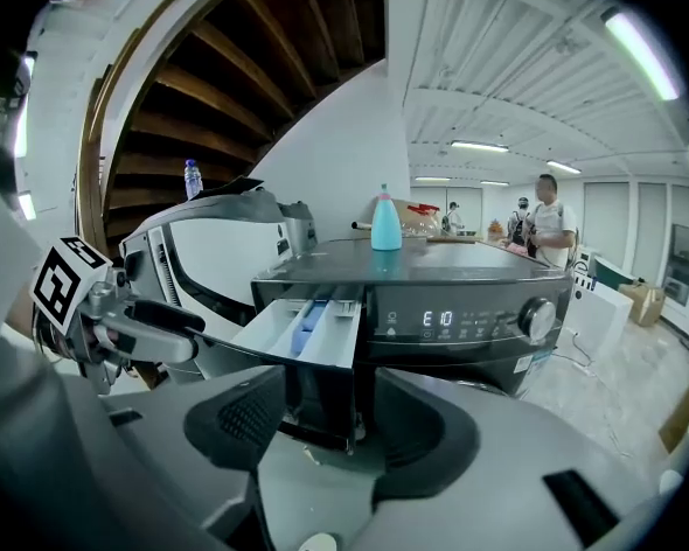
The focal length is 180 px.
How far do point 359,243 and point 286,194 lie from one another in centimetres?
130.9

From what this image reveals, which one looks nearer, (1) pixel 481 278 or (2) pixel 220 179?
(1) pixel 481 278

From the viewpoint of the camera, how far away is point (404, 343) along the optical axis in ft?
0.81

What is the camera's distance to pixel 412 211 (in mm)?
947

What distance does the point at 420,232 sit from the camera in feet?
3.17

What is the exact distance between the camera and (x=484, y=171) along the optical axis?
3.82m

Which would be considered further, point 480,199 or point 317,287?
point 480,199

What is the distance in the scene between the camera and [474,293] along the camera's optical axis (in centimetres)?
21.1

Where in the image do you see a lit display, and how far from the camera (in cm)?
(444, 319), 22.6 cm

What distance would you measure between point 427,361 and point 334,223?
1547 millimetres

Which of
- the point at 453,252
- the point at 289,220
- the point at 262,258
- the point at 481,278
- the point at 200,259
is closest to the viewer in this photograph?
the point at 481,278

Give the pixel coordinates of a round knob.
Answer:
[536,319]

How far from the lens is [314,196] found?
1567mm

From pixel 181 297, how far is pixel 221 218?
0.29 m

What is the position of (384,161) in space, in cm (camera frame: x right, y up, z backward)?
(38.1, 105.1, -146.3)

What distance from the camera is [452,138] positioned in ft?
9.12

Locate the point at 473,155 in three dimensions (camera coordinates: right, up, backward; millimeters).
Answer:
(3127, 2875, -3281)

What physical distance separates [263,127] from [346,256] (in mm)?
1663

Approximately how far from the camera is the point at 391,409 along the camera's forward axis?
2.90 inches
